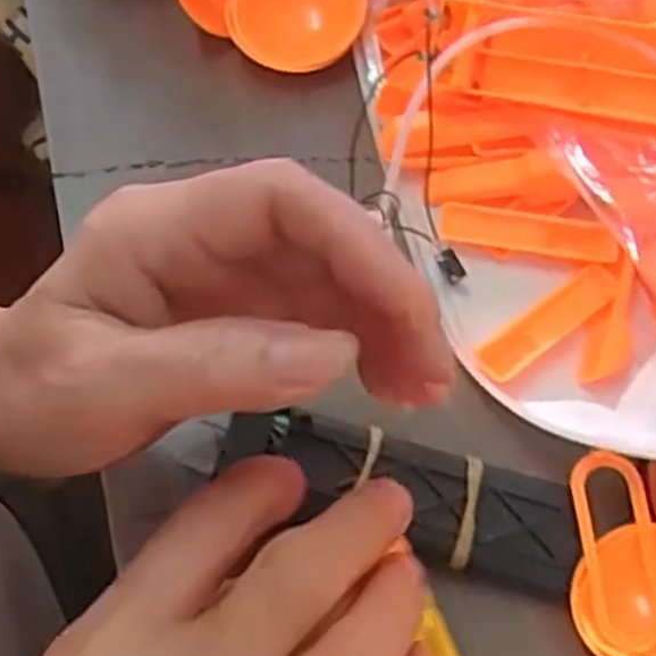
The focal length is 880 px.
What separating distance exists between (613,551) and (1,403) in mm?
181

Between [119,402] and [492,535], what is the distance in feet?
0.427

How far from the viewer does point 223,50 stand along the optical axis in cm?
36.5

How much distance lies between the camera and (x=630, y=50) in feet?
0.976

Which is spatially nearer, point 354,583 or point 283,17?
point 354,583

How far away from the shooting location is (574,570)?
0.270 m

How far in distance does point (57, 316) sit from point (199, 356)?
0.117ft

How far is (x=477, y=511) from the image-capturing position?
10.58 inches

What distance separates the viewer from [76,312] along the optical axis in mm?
193

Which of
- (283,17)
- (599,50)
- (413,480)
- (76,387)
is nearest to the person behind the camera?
(76,387)

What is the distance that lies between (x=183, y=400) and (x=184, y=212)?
4.1 cm

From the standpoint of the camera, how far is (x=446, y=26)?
1.071ft

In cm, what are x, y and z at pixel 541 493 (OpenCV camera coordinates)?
(6.4, 4.9, 27.4)

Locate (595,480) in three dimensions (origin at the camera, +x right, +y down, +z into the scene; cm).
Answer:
(8.0, 4.5, 27.7)

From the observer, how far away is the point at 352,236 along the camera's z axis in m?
0.183

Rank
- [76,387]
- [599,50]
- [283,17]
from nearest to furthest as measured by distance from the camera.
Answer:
[76,387]
[599,50]
[283,17]

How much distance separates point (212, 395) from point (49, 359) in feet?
0.121

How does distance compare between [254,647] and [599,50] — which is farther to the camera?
[599,50]

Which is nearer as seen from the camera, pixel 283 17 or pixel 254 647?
pixel 254 647

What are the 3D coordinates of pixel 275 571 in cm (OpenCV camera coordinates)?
(-1.2, 5.3, 19.8)

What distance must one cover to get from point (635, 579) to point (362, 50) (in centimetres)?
21.8

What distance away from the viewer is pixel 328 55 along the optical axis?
1.166 ft

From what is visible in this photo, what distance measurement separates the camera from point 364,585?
20.7 centimetres
